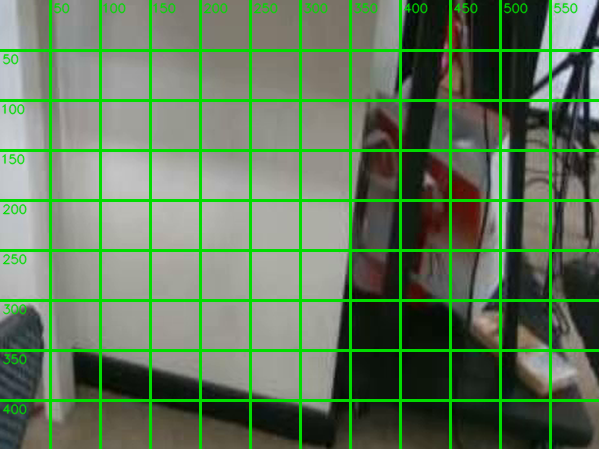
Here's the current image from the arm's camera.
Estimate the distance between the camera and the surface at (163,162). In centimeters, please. approximately 90.7 centimetres
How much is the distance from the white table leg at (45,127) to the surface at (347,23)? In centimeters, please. approximately 40.7 centimetres
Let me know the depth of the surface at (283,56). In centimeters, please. approximately 84.8 centimetres
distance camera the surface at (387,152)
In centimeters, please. approximately 107.7 centimetres
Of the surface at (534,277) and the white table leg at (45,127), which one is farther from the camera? the surface at (534,277)
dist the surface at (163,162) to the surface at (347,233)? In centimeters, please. approximately 27.5 centimetres
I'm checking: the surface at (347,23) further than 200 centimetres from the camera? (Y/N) N
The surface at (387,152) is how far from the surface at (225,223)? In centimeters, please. approximately 31.0 centimetres
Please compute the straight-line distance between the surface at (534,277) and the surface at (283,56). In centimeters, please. approximately 82.6 centimetres
